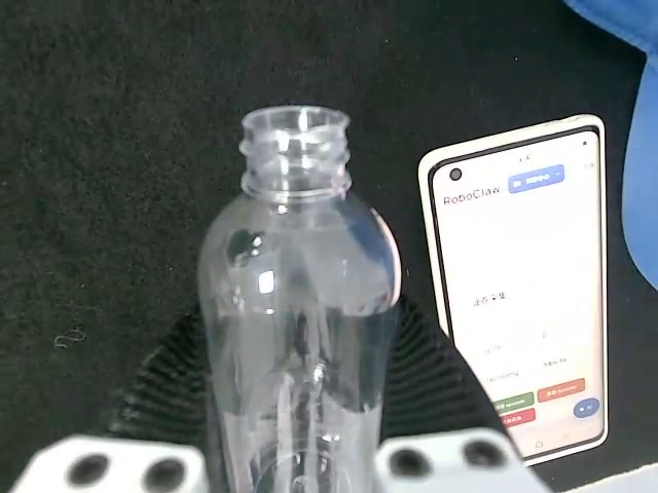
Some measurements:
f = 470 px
(1) How far into the scene is point [208, 32], counting from the camera? A rough figure will do.
Solution: 17 cm.
(2) From the camera, how far is point [602, 274]? A rough figure will do.
Solution: 21 cm.
(3) How far away does point [41, 218] sit from the point where this was shot? A rough figure will do.
Solution: 18 cm.
(4) distance from camera to point [541, 248]? A rough figure will do.
Solution: 20 cm.
